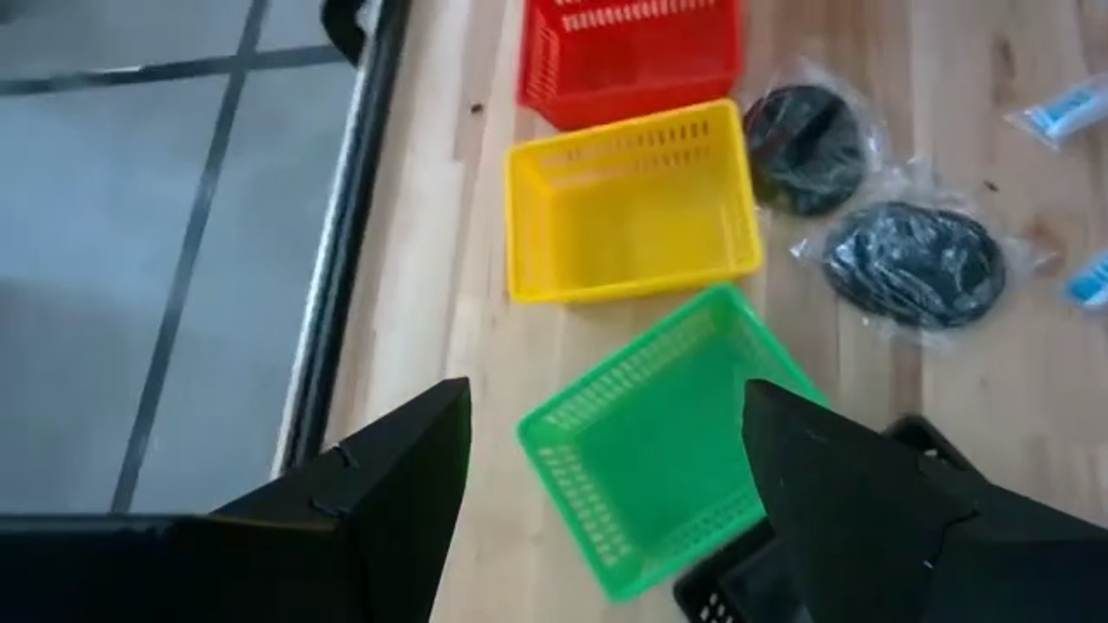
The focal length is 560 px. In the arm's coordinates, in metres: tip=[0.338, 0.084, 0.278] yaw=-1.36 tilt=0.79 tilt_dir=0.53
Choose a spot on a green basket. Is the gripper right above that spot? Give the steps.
Green basket: at (632, 440)
Going straight down, the gripper lands at: (705, 508)
Error right in the image ≈ -0.041 m
Error up in the image ≈ 0.043 m
Image right, in the arm's axes = (cos(yaw), sin(yaw)) = (cos(-1.36), sin(-1.36)) = (0.209, -0.978)
Image up, in the arm's axes = (-sin(yaw), cos(yaw)) = (0.978, 0.209)
Move = error right × image right + error up × image up = -0.041 × (0.209, -0.978) + 0.043 × (0.978, 0.209) = (0.033, 0.049) m
Target = tip + move = (0.338, 0.084) + (0.033, 0.049) = (0.371, 0.133) m
Length of the move = √(0.033² + 0.049²) = 0.059 m
Lined up (within 0.02 m)? 0.059 ≥ 0.02, so no
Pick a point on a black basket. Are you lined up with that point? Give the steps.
Black basket: at (736, 589)
Going straight down, the gripper lands at: (705, 508)
Error right in the image ≈ 0.014 m
Error up in the image ≈ -0.045 m
Image right, in the arm's axes = (cos(yaw), sin(yaw)) = (cos(-1.36), sin(-1.36)) = (0.209, -0.978)
Image up, in the arm's axes = (-sin(yaw), cos(yaw)) = (0.978, 0.209)
Move = error right × image right + error up × image up = 0.014 × (0.209, -0.978) + (-0.045) × (0.978, 0.209) = (-0.041, -0.023) m
Target = tip + move = (0.338, 0.084) + (-0.041, -0.023) = (0.297, 0.061) m
Length of the move = √((-0.041)² + (-0.023)²) = 0.047 m
Lined up (within 0.02 m)? 0.047 ≥ 0.02, so no
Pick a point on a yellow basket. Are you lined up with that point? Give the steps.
Yellow basket: at (629, 198)
Going straight down, the gripper lands at: (705, 508)
Error right in the image ≈ -0.031 m
Error up in the image ≈ 0.211 m
Image right, in the arm's axes = (cos(yaw), sin(yaw)) = (cos(-1.36), sin(-1.36)) = (0.209, -0.978)
Image up, in the arm's axes = (-sin(yaw), cos(yaw)) = (0.978, 0.209)
Move = error right × image right + error up × image up = -0.031 × (0.209, -0.978) + 0.211 × (0.978, 0.209) = (0.200, 0.074) m
Target = tip + move = (0.338, 0.084) + (0.200, 0.074) = (0.538, 0.158) m
Length of the move = √(0.200² + 0.074²) = 0.213 m
Lined up (within 0.02 m)? 0.213 ≥ 0.02, so no
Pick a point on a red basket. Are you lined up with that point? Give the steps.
Red basket: at (625, 59)
Going straight down, the gripper lands at: (705, 508)
Error right in the image ≈ -0.024 m
Error up in the image ≈ 0.330 m
Image right, in the arm's axes = (cos(yaw), sin(yaw)) = (cos(-1.36), sin(-1.36)) = (0.209, -0.978)
Image up, in the arm's axes = (-sin(yaw), cos(yaw)) = (0.978, 0.209)
Move = error right × image right + error up × image up = -0.024 × (0.209, -0.978) + 0.330 × (0.978, 0.209) = (0.318, 0.092) m
Target = tip + move = (0.338, 0.084) + (0.318, 0.092) = (0.656, 0.176) m
Length of the move = √(0.318² + 0.092²) = 0.331 m
Lined up (within 0.02 m)? 0.331 ≥ 0.02, so no
